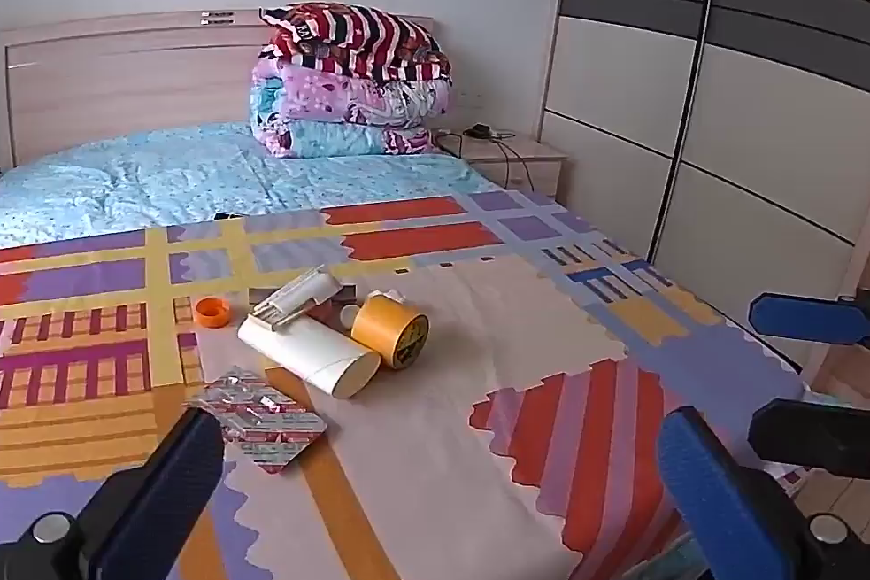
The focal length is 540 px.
Query: For this photo, is the pale cylinder near x=306, y=347 or the patterned cover near x=483, y=487 closer to the camera?
1. the patterned cover 2. the pale cylinder
Result: 1
Query: Actual length of the pale cylinder near x=306, y=347, please.
1. 167 mm 2. 293 mm 3. 95 mm
Result: 3
Query: Give the 3D distance separating the pale cylinder near x=306, y=347 and the patterned cover near x=483, y=487.
1. 55 mm 2. 93 mm 3. 157 mm
Result: 3
